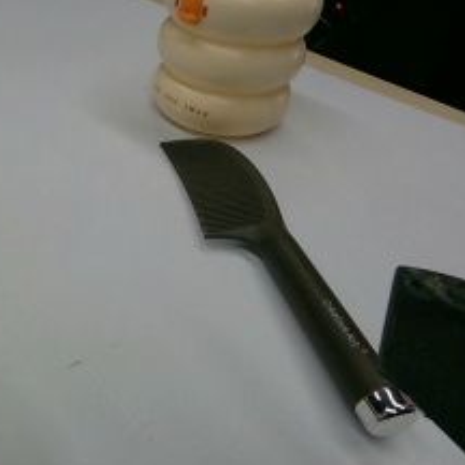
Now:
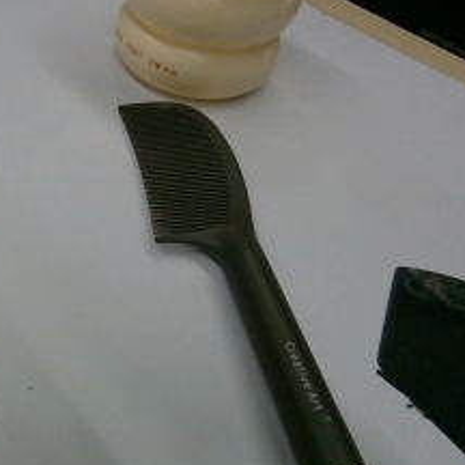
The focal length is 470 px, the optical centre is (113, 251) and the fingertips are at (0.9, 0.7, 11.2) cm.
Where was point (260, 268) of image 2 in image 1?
[294, 251]
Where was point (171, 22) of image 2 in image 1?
[200, 74]
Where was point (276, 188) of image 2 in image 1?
[300, 199]
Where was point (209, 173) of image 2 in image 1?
[242, 186]
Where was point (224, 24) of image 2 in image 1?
[244, 74]
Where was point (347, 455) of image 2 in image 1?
[382, 377]
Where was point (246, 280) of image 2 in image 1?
[283, 260]
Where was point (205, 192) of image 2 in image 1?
[240, 200]
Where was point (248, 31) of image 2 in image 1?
[263, 78]
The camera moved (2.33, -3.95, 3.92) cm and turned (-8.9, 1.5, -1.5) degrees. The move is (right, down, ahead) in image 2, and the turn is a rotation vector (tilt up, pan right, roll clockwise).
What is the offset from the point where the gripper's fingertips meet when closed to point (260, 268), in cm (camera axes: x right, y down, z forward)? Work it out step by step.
Same point in image 1: (294, 251)
Lens distortion: small
With the camera's turn undone = (294, 251) rotated by (8.9, -1.5, 1.5) degrees = (283, 182)
Disparity in y = 182 - 268 = -86 px
Pixels from centre = 182 - 251 = -69 px
Depth = (focal length * move down - pixels from centre * move ahead) / disparity = (470 * (-3.95) - (-69) * 3.92) / (-86) = (-1856.5 - (-270.48)) / (-86) = -1586.02 / (-86) = 18.4 cm
Right of the camera = (x - centre x) * depth / focal length = (260 - 113) * 18.4 / 470 = 5.8 cm
Down from the camera = (y - centre y) * depth / focal length = (268 - 251) * 18.4 / 470 = 0.7 cm
Offset = (right, down, depth) - fingertips = (5.8, 0.7, 18.4) - (0.9, 0.7, 11.2) = (4.9, 0.0, 7.2) cm
Would closing now pinch that exact spot? no
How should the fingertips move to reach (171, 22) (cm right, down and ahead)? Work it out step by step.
Same point in image 1: (200, 74)
Lens distortion: small
With the camera's turn undone = (200, 74) rotated by (8.9, -1.5, 1.5) degrees = (199, -12)
Disparity in y = -12 - 22 = -34 px
Pixels from centre = -12 - 251 = -263 px
Depth = (focal length * move down - pixels from centre * move ahead) / disparity = (470 * (-3.95) - (-263) * 3.92) / (-34) = (-1856.5 - (-1030.96)) / (-34) = -825.54 / (-34) = 24.3 cm
Right of the camera = (x - centre x) * depth / focal length = (171 - 113) * 24.3 / 470 = 3.0 cm
Down from the camera = (y - centre y) * depth / focal length = (22 - 251) * 24.3 / 470 = -11.8 cm
Offset = (right, down, depth) - fingertips = (3.0, -11.8, 24.3) - (0.9, 0.7, 11.2) = (2.1, -12.5, 13.1) cm
Would closing now pinch that exact spot? no
